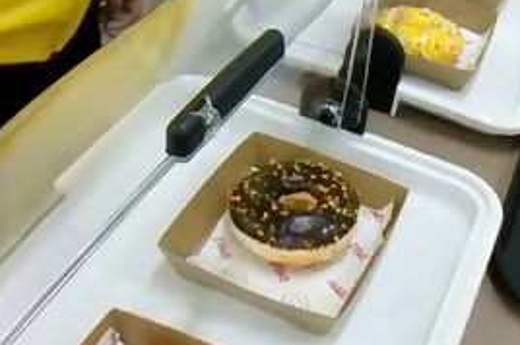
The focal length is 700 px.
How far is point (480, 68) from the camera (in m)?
0.684
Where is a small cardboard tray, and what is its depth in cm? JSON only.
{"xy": [200, 216], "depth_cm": 48.7}
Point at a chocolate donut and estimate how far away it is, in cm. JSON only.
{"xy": [292, 208], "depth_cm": 49.5}
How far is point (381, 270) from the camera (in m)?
0.495
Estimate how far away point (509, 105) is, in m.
0.645
